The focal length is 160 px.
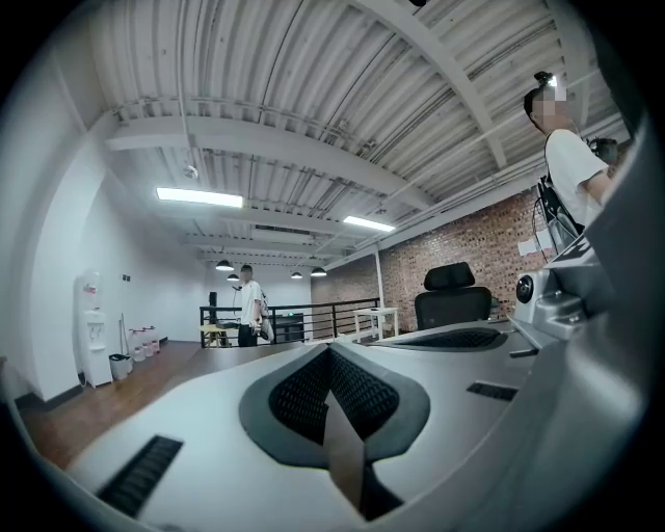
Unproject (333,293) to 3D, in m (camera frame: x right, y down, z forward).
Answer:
(0.207, 1.427, 6.507)

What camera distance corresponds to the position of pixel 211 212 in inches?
102.88

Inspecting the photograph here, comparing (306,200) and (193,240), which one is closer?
(306,200)

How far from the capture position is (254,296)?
79.77 inches

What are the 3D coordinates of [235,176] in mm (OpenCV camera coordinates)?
(-1485, -1343, 2133)

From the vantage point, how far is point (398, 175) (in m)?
2.419

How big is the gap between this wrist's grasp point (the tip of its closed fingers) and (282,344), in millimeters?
1240

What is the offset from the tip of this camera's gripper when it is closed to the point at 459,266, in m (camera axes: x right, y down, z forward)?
(0.864, -0.008, 0.751)

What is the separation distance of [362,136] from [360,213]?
2039 mm

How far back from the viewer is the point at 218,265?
3697mm

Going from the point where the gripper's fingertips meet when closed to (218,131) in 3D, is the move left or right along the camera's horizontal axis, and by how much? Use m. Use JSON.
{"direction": "left", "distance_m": 1.124}

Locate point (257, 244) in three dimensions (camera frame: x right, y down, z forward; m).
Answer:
(-2.225, -0.472, 4.680)

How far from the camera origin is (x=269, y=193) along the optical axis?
2.703 m

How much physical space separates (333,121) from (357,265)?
14.765ft

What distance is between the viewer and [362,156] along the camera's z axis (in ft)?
6.678

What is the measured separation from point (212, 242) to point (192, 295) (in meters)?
1.927

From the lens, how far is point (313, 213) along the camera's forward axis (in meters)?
3.530

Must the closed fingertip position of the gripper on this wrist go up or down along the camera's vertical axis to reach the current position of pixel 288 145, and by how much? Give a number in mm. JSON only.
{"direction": "up", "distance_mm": 1317}

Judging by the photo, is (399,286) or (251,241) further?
(251,241)

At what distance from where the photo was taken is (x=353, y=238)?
4966mm

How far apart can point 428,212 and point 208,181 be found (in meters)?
4.255

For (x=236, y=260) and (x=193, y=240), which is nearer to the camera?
(x=193, y=240)

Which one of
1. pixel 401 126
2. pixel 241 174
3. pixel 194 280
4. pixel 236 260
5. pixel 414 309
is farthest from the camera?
pixel 236 260

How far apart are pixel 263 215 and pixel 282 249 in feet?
6.507

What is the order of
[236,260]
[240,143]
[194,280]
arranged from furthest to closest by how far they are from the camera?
[236,260]
[194,280]
[240,143]

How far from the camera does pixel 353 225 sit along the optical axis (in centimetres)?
407.8

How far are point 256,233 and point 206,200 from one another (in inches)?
70.34
